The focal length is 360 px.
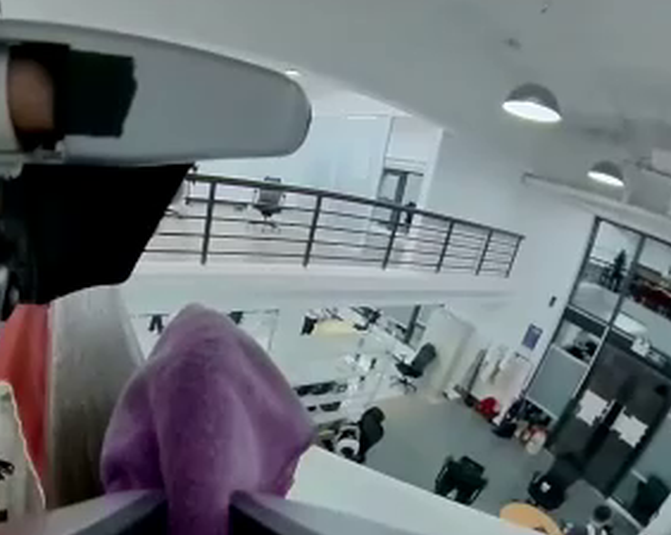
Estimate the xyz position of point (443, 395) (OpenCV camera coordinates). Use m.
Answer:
(2.510, 2.756, 7.986)

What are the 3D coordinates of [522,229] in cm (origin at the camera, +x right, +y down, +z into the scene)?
(364.2, -77.1, 717.9)

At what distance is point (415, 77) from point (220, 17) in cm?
236.0

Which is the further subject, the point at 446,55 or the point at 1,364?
the point at 446,55

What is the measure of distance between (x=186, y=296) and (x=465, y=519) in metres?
2.72

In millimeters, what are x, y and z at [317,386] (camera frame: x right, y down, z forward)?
(-203, 1724, 5140)

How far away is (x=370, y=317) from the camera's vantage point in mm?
9875

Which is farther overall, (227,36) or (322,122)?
(322,122)

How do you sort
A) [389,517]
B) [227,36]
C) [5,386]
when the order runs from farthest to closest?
[227,36], [389,517], [5,386]

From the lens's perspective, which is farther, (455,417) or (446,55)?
(455,417)

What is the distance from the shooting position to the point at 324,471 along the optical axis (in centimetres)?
223.8

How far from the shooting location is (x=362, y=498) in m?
1.94

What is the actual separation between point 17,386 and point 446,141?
555.6 centimetres

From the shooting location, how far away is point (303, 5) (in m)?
3.02

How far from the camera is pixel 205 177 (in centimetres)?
310.9

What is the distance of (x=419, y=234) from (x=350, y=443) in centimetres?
309.8

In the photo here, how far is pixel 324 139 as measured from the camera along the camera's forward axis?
22.008 ft

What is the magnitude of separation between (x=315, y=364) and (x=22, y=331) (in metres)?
4.61

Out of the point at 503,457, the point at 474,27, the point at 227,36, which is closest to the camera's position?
the point at 227,36

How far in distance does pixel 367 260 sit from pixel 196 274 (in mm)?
2526

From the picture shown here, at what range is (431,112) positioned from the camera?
462.9 cm

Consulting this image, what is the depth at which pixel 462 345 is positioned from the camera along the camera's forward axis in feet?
25.87

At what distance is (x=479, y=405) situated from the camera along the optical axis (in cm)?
742.1
